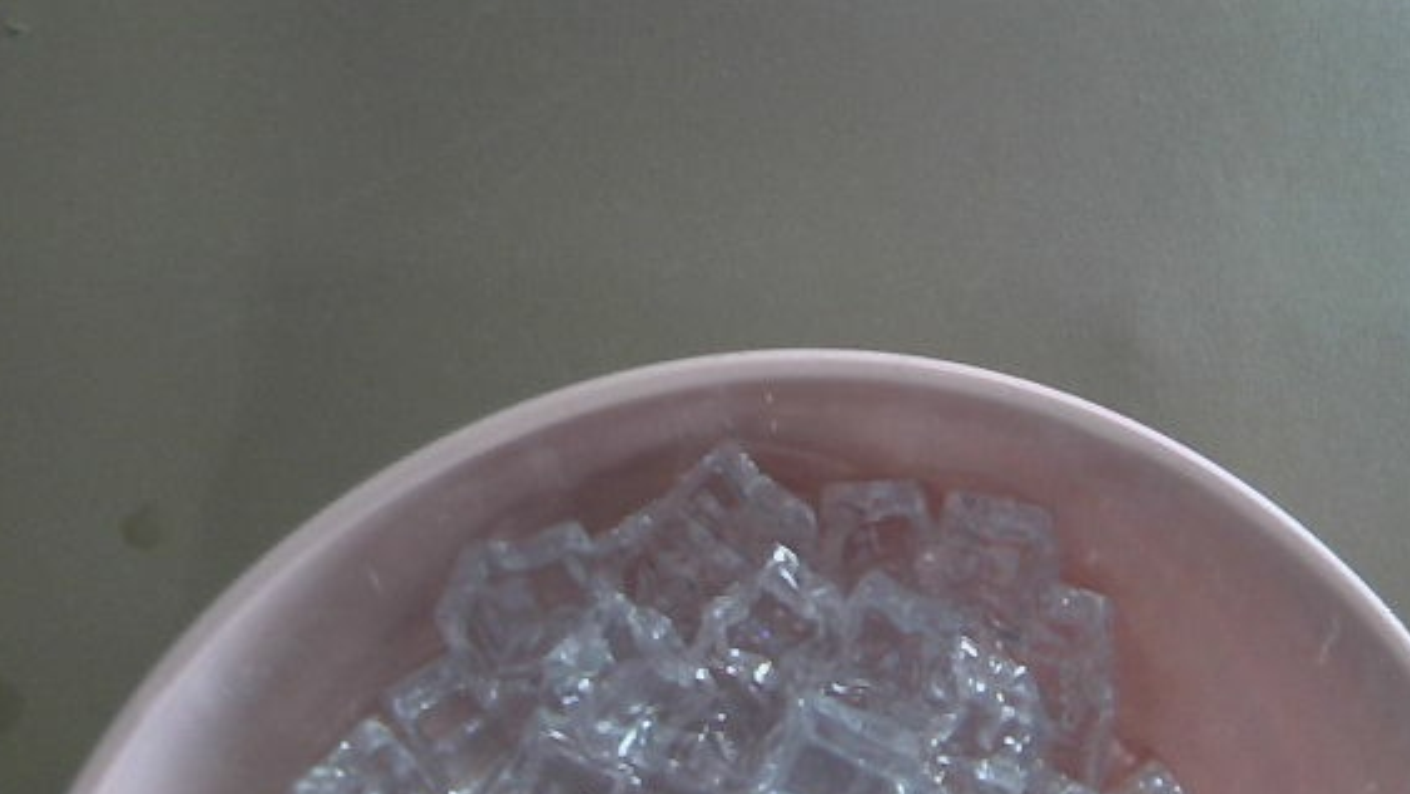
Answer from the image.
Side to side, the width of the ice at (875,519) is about 2 cm.
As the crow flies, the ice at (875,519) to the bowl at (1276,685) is 7 cm.
